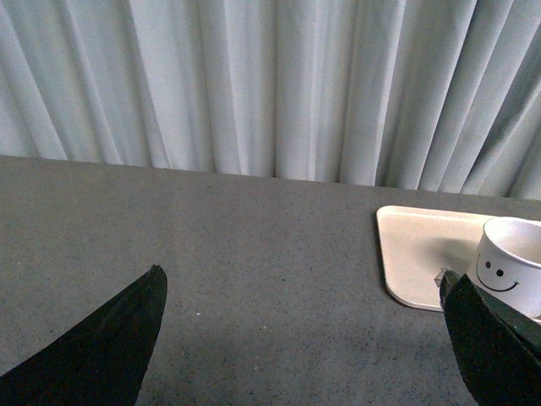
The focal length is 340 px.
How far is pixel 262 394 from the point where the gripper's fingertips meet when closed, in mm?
261

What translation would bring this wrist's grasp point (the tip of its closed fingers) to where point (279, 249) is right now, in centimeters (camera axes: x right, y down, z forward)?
(0.5, 4.1, 39.8)

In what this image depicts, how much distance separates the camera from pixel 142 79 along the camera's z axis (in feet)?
1.98

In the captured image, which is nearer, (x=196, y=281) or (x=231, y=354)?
(x=231, y=354)

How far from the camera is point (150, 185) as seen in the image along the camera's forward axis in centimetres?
67.1

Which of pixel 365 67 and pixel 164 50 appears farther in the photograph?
pixel 164 50

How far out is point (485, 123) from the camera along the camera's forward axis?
1.855ft

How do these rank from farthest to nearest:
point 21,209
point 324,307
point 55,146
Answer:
point 55,146 → point 21,209 → point 324,307

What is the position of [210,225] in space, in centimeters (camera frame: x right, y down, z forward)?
(-9.7, 2.9, 55.3)

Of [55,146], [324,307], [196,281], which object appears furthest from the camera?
[55,146]

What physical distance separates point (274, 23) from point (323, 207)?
323 millimetres

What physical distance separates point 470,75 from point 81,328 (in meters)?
0.62

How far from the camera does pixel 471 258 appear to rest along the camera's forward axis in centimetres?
48.9

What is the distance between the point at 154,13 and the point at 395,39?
38.9cm

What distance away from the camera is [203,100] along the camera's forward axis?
65.1cm

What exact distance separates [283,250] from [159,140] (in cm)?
36.6

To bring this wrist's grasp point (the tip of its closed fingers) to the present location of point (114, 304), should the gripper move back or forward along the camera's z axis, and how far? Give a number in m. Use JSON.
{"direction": "back", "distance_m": 0.021}

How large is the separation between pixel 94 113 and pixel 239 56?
0.32m

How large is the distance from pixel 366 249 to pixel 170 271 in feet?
0.93

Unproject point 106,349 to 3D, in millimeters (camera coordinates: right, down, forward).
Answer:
(-35, 30, 70)

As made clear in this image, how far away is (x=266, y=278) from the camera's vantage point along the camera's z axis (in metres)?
0.45

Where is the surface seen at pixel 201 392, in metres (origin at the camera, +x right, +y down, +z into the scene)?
(-0.064, 0.172, 0.313)

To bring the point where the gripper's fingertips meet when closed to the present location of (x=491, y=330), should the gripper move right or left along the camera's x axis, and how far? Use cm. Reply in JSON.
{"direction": "right", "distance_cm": 4.3}

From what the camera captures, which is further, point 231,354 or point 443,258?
point 443,258

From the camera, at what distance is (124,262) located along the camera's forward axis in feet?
1.53

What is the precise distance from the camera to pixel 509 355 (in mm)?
73

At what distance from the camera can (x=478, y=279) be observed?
402 millimetres
